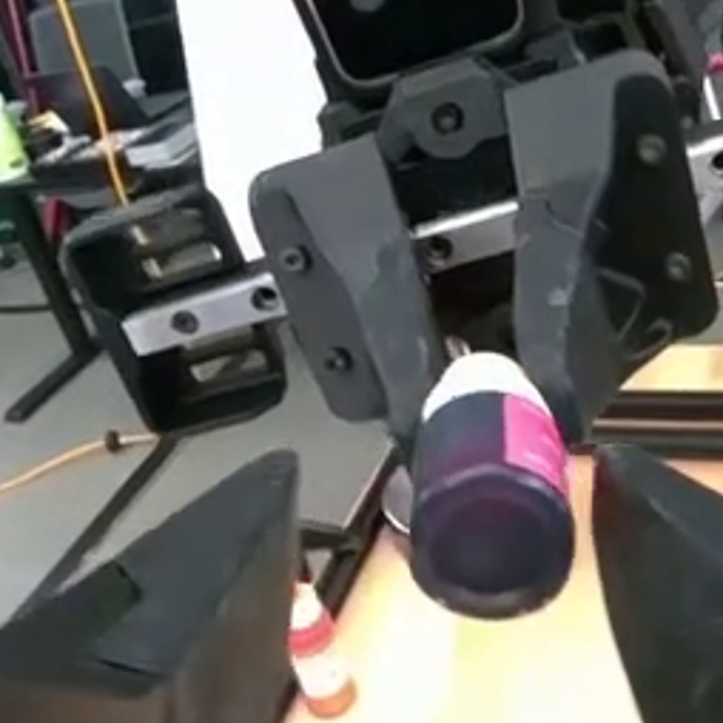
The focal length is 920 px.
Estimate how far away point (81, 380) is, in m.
3.295
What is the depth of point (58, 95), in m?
3.041
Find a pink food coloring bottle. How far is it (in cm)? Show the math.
Position in the image: (485, 491)
Opposite edges: (414, 485), (570, 485)
Apparent size = 570 - 414 = 156 px
Physical size ≈ 1.7 cm
Depth = focal length · physical size / apparent size = 920 · 1.7 / 156 = 10.0 cm
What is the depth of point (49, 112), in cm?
301.8
